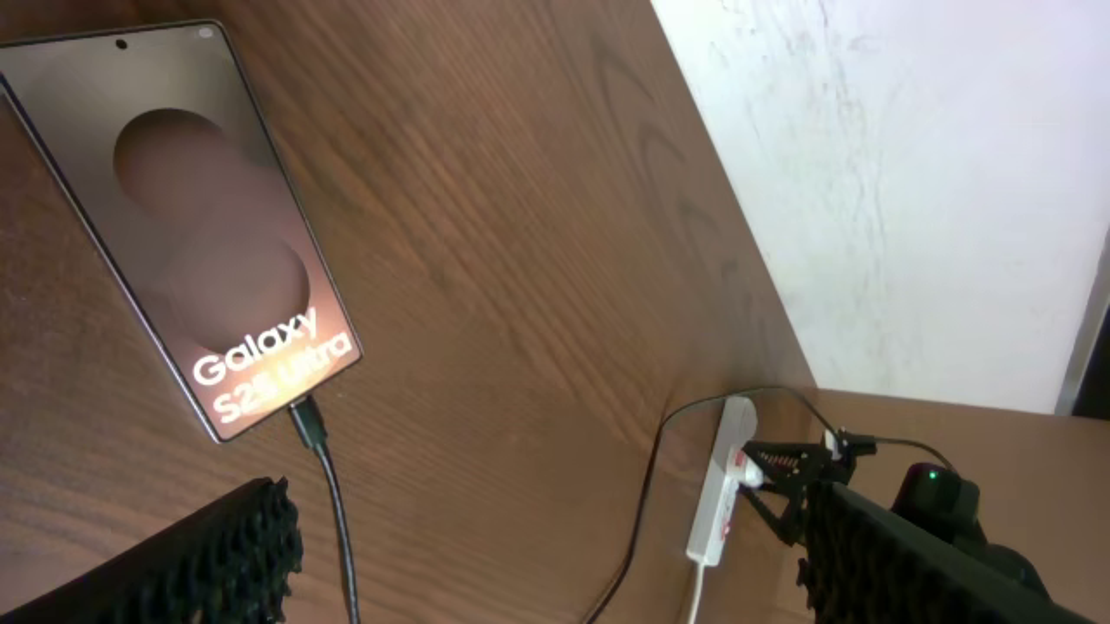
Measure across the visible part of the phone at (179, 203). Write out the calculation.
Real size ≈ 7.7 cm
Edges: (101, 251), (273, 147)
Size in the image = √((273 − 101)² + (251 − 147)²) = 201 px
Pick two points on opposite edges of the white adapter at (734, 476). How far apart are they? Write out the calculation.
Real size ≈ 20.1 cm
Edges: (711, 565), (753, 404)
Size in the image = √((753 − 711)² + (565 − 404)²) = 166 px
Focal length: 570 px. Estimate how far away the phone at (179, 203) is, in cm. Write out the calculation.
Depth = focal length × real size / size in the image = 570 × 7.7 / 201 = 21.8 cm
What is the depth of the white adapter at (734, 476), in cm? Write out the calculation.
Depth = focal length × real size / size in the image = 570 × 20.1 / 166 = 69.0 cm
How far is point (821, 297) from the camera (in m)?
0.848
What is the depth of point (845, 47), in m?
0.490
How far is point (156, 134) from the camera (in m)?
0.214
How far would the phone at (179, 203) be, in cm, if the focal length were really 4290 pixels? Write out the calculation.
Depth = focal length × real size / size in the image = 4290 × 7.7 / 201 = 164.3 cm
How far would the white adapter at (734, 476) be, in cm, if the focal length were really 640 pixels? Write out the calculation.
Depth = focal length × real size / size in the image = 640 × 20.1 / 166 = 77.5 cm
